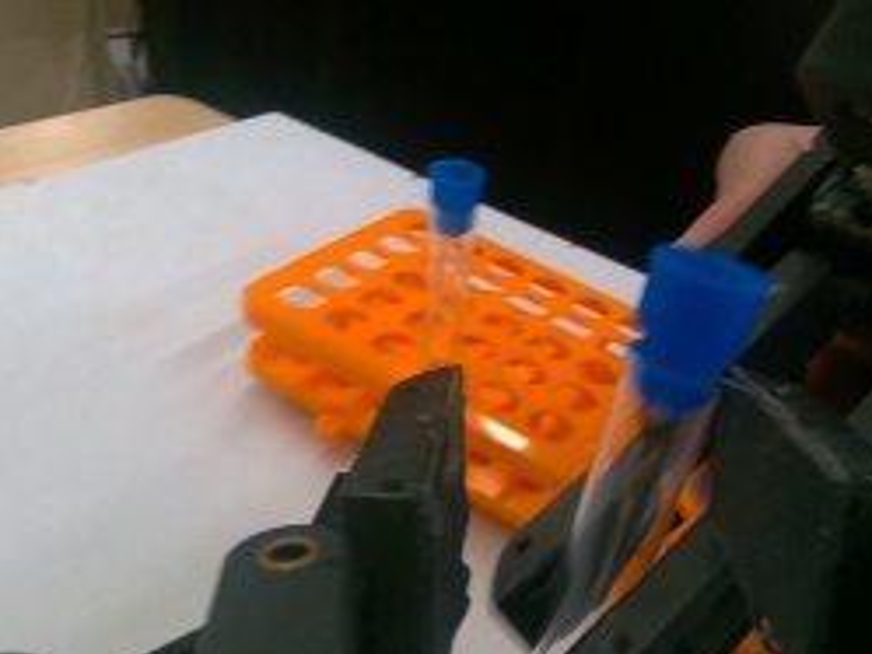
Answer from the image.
What is the longest dimension of the blue cap located at (709, 288), in centimeters?
2.1 cm

Check whether the width of the blue cap located at (709, 288) is under 3 cm. (yes/no)
yes

